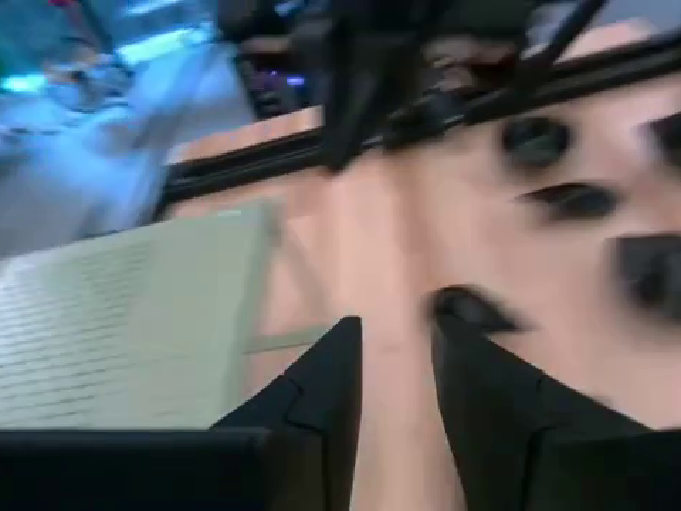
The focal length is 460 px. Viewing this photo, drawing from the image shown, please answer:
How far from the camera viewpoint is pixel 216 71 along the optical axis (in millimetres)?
3912

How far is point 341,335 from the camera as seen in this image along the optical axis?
0.094m

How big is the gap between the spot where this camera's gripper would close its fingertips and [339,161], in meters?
0.179

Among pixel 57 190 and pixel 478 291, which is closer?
pixel 478 291

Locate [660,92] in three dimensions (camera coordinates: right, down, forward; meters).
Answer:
(0.383, -0.194, 0.532)

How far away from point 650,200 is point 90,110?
4648 millimetres

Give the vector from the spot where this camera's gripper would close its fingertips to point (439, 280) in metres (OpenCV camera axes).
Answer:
(0.078, 0.003, 0.318)

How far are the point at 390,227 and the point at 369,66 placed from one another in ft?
0.859

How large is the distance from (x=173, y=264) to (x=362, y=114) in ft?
0.502

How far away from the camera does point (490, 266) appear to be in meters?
0.421

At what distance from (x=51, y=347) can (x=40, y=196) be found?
135.45 inches

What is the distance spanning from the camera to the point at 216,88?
363.4 centimetres

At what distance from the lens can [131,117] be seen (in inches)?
149.25

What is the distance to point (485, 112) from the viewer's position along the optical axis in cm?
59.2

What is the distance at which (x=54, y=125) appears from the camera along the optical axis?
401.5 centimetres

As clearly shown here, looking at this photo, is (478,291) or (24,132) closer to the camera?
(478,291)

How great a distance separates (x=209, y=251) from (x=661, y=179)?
1.395 ft

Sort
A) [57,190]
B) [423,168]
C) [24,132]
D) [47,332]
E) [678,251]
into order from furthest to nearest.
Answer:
[24,132] > [57,190] > [423,168] > [678,251] > [47,332]

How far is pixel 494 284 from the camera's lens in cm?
40.5

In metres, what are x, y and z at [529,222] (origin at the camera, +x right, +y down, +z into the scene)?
(0.186, -0.033, 0.444)

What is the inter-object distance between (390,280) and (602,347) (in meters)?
0.190

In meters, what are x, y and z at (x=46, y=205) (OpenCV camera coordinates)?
(-1.895, -0.324, 3.016)

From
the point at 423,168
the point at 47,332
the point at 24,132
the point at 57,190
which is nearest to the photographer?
the point at 47,332

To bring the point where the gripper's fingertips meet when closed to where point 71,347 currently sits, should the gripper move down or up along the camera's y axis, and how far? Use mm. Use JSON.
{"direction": "down", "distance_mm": 34}

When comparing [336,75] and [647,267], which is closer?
[336,75]

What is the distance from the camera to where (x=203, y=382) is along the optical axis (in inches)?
8.80

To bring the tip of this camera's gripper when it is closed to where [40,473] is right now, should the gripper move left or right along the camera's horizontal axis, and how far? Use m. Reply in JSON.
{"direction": "left", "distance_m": 0.038}
